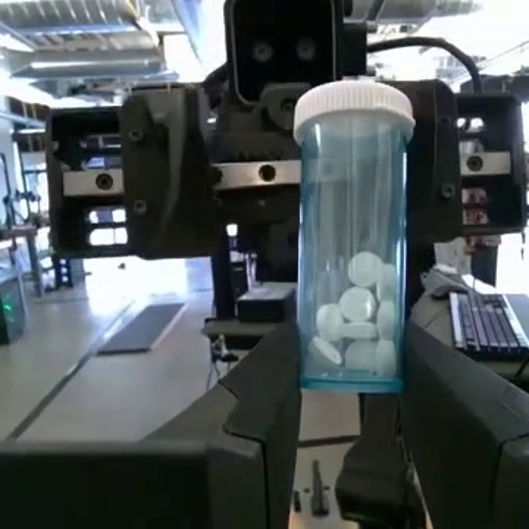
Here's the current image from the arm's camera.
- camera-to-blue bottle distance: 9.7 cm
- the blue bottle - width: 2.3 cm
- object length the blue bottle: 6.5 cm
